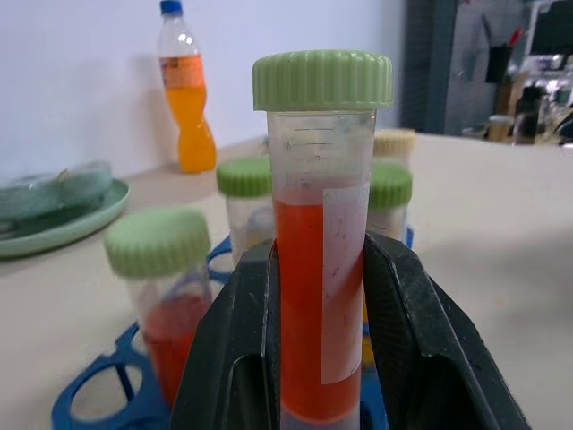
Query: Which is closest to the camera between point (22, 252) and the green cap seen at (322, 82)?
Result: green cap seen at (322, 82)
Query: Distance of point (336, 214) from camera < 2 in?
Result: no
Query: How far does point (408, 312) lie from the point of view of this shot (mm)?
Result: 64
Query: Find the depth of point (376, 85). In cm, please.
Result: 8
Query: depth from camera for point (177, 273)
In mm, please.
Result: 111
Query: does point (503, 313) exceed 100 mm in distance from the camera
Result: yes
